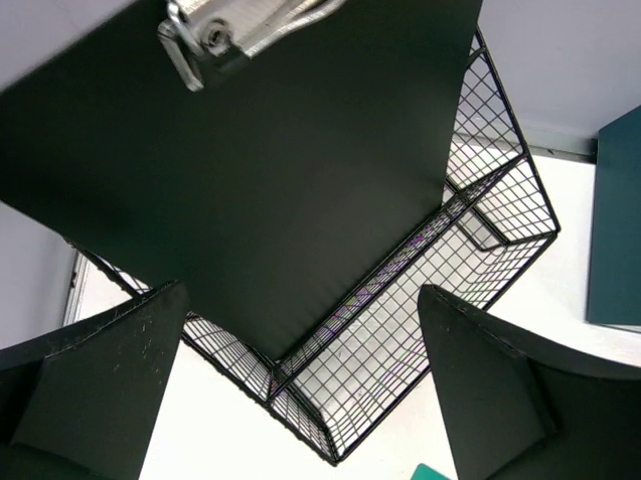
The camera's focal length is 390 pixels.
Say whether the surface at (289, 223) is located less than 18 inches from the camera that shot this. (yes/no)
Yes
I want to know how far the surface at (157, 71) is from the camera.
Approximately 107 millimetres
